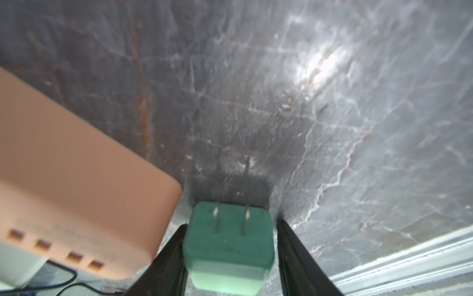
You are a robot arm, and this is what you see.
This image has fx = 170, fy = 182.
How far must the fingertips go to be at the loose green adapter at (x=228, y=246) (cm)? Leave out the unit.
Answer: 2.3
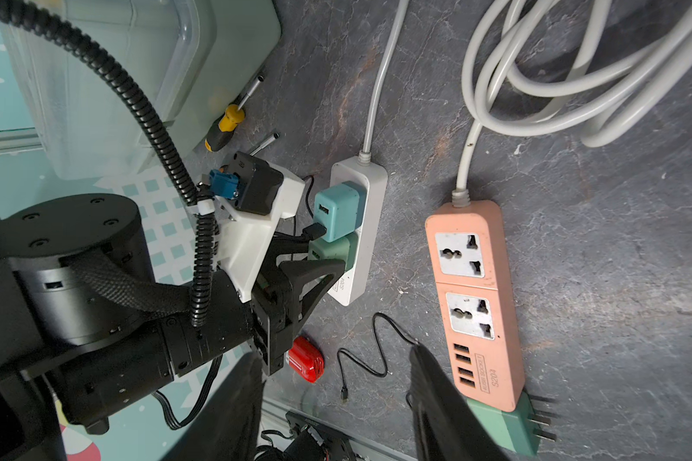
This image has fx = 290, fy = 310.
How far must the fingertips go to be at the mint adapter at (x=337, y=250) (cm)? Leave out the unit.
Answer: 19.4
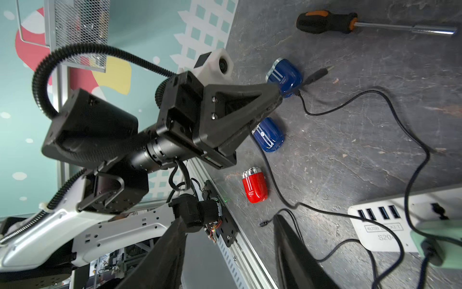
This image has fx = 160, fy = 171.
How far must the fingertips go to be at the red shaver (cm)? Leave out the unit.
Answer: 26.9
